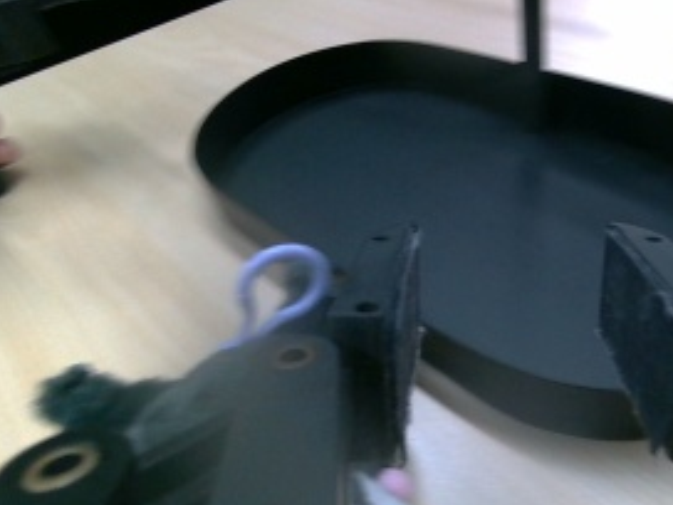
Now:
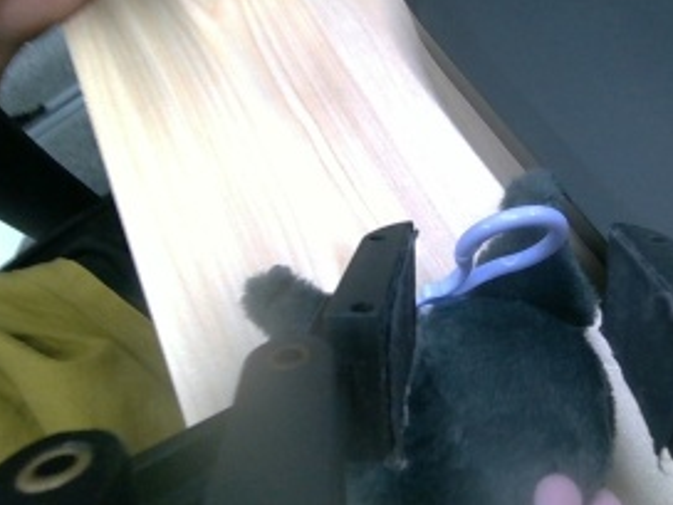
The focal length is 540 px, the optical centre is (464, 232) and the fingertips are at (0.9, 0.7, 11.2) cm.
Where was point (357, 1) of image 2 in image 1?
[172, 206]
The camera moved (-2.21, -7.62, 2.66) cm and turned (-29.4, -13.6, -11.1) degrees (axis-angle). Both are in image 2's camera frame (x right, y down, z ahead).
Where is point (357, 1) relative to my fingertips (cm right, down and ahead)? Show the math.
In image 1: (172, 206)
Lens distortion: small
Corrected for the turn = (172, 206) rotated by (29.4, 13.6, 11.1) degrees = (323, -141)
Disparity in y = -141 - 1 = -142 px
Pixels from centre = -141 - 232 = -373 px
Depth = (focal length × move down - pixels from centre × move ahead) / disparity = (540 × (-7.62) - (-373) × 2.66) / (-142) = (-4114.8 - (-992.18)) / (-142) = -3122.62 / (-142) = 22.0 cm
Right of the camera = (x - centre x) × depth / focal length = (357 - 464) × 22.0 / 540 = -4.4 cm
Down from the camera = (y - centre y) × depth / focal length = (1 - 232) × 22.0 / 540 = -9.4 cm
Offset = (right, down, depth) - fingertips = (-4.4, -9.4, 22.0) - (0.9, 0.7, 11.2) = (-5.3, -10.1, 10.8) cm
Would the fingertips close on that exact spot? no
